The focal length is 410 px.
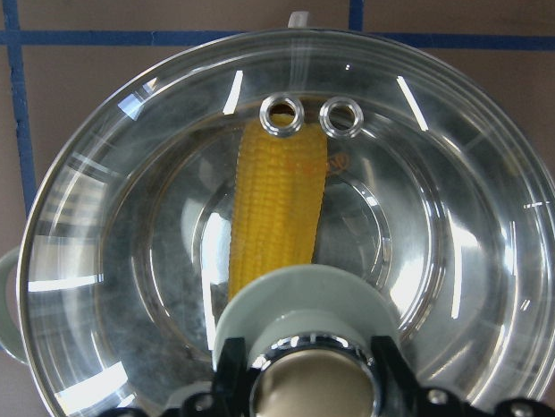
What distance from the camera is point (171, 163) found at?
217mm

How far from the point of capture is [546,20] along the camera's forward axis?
29.0cm

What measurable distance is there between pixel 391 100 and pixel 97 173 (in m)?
0.130

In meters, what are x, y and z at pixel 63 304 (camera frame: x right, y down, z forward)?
(-0.096, 0.043, 0.185)

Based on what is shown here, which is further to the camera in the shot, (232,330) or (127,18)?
(127,18)

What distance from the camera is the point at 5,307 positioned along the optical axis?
0.681ft

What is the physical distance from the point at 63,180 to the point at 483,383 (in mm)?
223

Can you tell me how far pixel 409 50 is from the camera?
0.535 ft

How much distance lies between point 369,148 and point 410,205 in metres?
0.048

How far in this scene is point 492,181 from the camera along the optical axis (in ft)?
0.627

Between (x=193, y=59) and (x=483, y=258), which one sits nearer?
(x=193, y=59)

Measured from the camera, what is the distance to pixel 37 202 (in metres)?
0.160

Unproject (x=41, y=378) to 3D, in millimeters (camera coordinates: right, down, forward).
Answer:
(-102, 73, 178)

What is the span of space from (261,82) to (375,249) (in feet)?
0.514

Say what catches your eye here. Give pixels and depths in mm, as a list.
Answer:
- lid (454, 215): 238 mm
- corn (280, 215): 222 mm

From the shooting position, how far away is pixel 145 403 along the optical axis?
217 mm

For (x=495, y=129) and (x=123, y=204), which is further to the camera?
(x=123, y=204)

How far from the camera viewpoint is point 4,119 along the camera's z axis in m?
0.300
